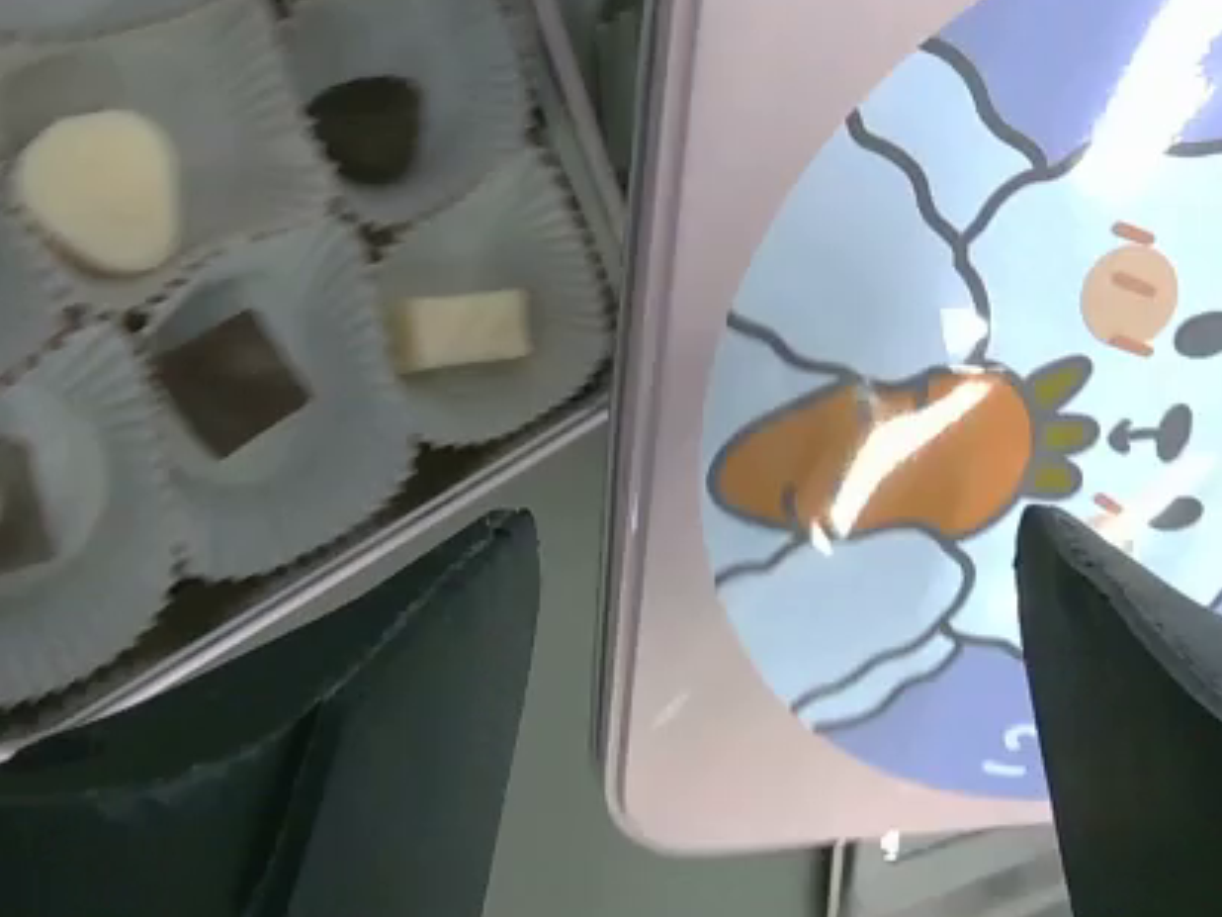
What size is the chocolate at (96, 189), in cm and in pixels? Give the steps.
Physical span ≈ 3.4 cm
Endpoints: (96, 114), (96, 271)
Span in the image = 271 - 114 = 157 px
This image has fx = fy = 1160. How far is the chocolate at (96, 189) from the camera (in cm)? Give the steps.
Distance from the camera = focal length · physical span / span in the image = 1160 · 3.4 / 157 = 25.1 cm
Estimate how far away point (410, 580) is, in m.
0.116
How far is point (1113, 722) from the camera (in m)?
0.107
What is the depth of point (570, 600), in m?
0.364
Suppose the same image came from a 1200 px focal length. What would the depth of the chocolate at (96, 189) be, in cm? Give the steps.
Distance from the camera = focal length · physical span / span in the image = 1200 · 3.4 / 157 = 26.0 cm
